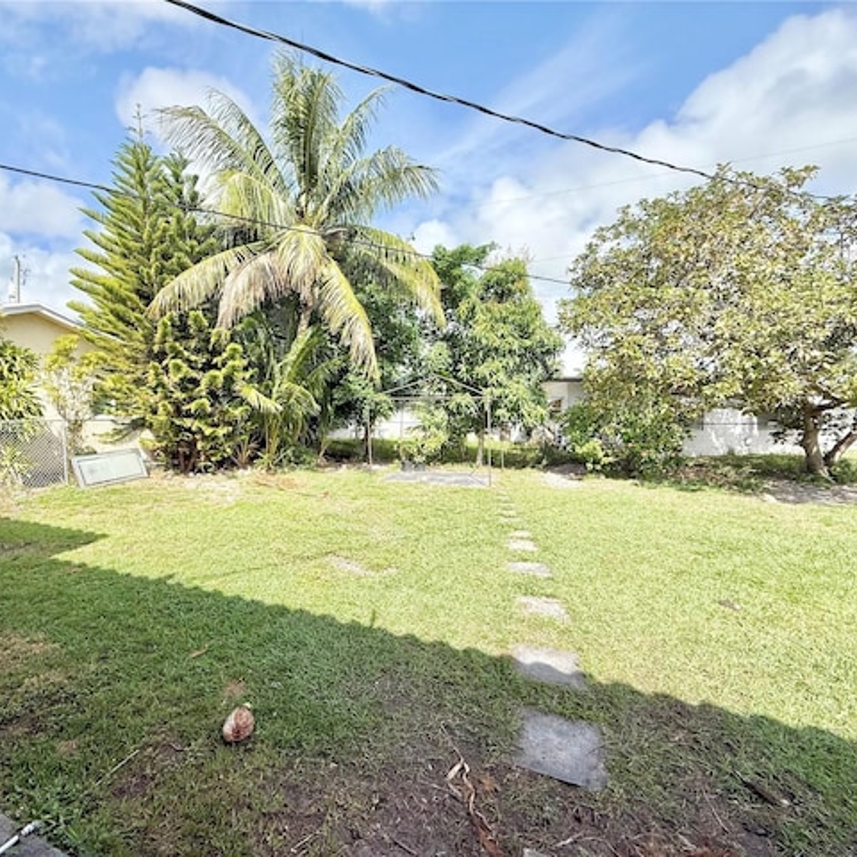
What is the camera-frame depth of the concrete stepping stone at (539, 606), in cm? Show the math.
Opposite edges: (517, 602), (566, 611)
Physical span parallel to the image plane: about 38.6 cm
Span in pixels = sqrt((566 - 517)^2 + (611 - 602)^2) = 50 px
Focal length: about 480 px
Distance from the camera = focal length * physical span / span in pixels = 480 * 38.6 / 50 = 370.6 cm
